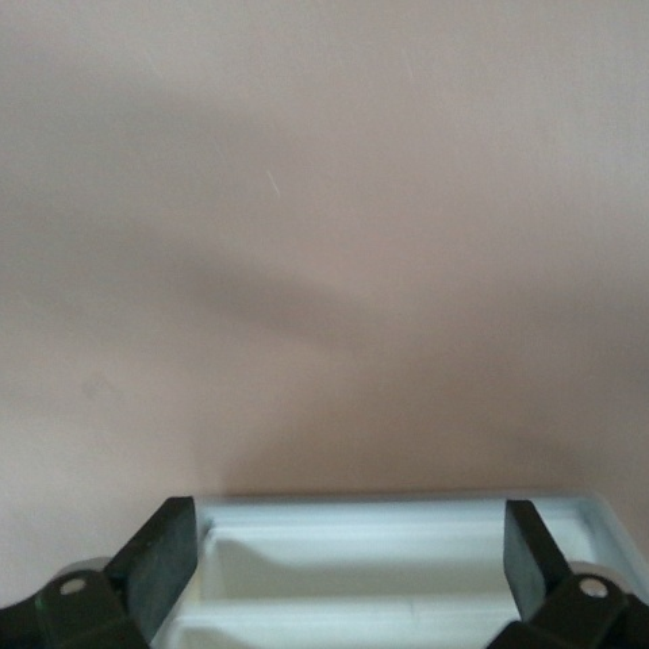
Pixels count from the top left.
[INFO] fingertip-to-drawer at pixel x=406, y=546 distance: 21.7 cm
